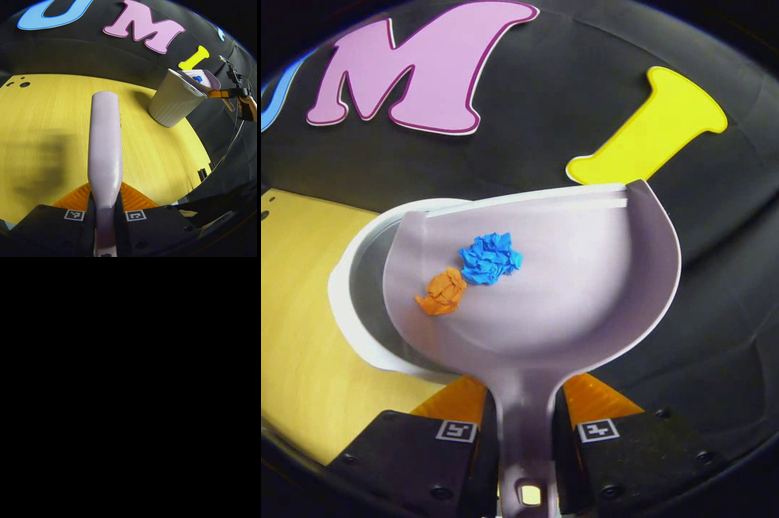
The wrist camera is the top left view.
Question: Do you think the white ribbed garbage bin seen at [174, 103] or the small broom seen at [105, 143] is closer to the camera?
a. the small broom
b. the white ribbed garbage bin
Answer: a

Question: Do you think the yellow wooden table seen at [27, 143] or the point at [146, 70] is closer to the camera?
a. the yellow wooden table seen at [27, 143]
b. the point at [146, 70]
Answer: a

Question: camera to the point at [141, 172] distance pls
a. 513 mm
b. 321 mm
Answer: b

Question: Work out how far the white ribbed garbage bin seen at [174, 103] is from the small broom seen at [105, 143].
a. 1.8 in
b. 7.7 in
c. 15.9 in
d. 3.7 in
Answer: c

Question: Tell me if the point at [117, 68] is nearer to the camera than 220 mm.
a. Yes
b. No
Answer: b

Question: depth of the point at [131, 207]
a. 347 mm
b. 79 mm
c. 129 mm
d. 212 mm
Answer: b

